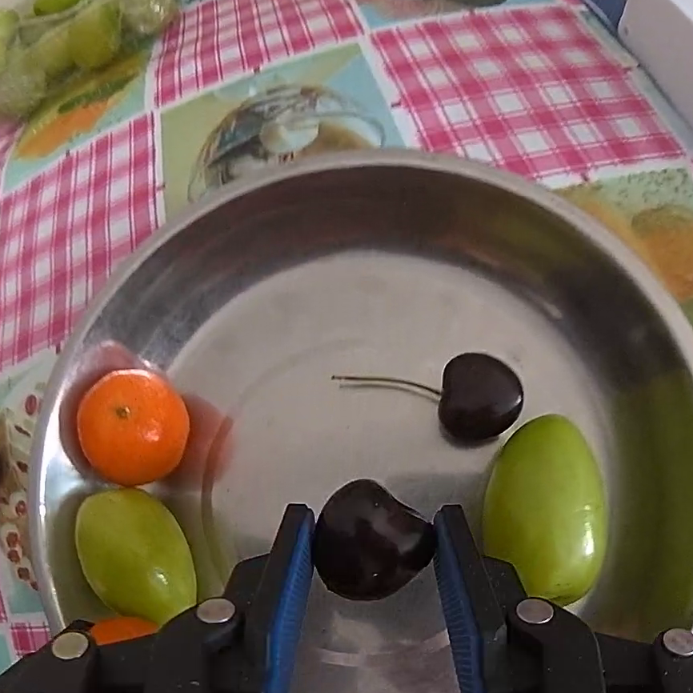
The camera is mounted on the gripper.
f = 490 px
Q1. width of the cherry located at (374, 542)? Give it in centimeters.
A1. That'd be about 2.7 cm.

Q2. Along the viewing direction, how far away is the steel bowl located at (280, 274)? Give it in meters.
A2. Looks like 0.182 m.

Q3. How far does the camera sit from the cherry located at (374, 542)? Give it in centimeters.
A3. That's 10.8 cm.

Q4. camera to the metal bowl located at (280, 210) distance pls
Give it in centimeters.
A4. The metal bowl located at (280, 210) sits about 16.9 cm away.

